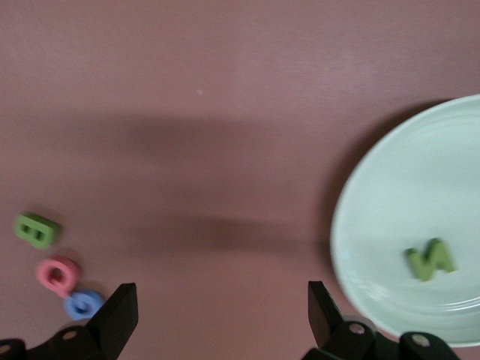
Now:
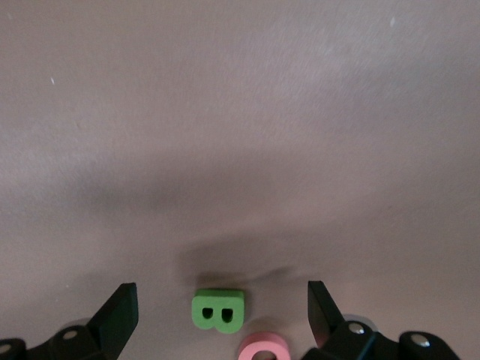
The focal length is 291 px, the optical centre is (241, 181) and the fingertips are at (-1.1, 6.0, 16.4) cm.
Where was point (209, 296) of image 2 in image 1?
[30, 219]
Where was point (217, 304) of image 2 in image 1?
[33, 226]
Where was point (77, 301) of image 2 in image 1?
out of view
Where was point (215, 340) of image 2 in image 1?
[30, 250]
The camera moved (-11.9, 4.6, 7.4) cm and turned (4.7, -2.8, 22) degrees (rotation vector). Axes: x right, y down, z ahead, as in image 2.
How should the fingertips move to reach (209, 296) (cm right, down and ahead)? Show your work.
In image 1: (30, 219)
Lens distortion: small
With the camera's turn undone = (30, 219) rotated by (-4.7, 2.8, -22) degrees = (79, 315)
Disparity in x = 79 − 209 = -130 px
Pixels from centre = 79 − 241 = -162 px
Depth = (focal length × move right − pixels from centre × move ahead) ÷ disparity = (291 × (-11.9) − (-162) × 7.4) ÷ (-130) = (-3462.9 − (-1198.8)) ÷ (-130) = -2264.1 ÷ (-130) = 17.4 cm
Right of the camera = (x − centre x) × depth ÷ focal length = (209 − 241) × 17.4 ÷ 291 = -1.9 cm
Down from the camera = (y − centre y) × depth ÷ focal length = (296 − 181) × 17.4 ÷ 291 = 6.9 cm
From the fingertips = (right, down, depth) − fingertips = (-1.9, 6.9, 17.4) − (-1.1, 6.0, 16.4) = (-0.8, 0.9, 1.0) cm
If I closed now, would that point be between the fingertips? maybe
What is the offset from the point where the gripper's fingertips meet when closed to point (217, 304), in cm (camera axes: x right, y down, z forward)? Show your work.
In image 1: (33, 226)
Lens distortion: small
With the camera's turn undone = (33, 226) rotated by (-4.7, 2.8, -22) degrees = (84, 321)
Disparity in x = 84 − 217 = -133 px
Pixels from centre = 84 − 241 = -157 px
Depth = (focal length × move right − pixels from centre × move ahead) ÷ disparity = (291 × (-11.9) − (-157) × 7.4) ÷ (-133) = (-3462.9 − (-1161.8)) ÷ (-133) = -2301.1 ÷ (-133) = 17.3 cm
Right of the camera = (x − centre x) × depth ÷ focal length = (217 − 241) × 17.3 ÷ 291 = -1.4 cm
Down from the camera = (y − centre y) × depth ÷ focal length = (304 − 181) × 17.3 ÷ 291 = 7.3 cm
From the fingertips = (right, down, depth) − fingertips = (-1.4, 7.3, 17.3) − (-1.1, 6.0, 16.4) = (-0.3, 1.3, 0.9) cm
If I closed now, would that point be between the fingertips? maybe
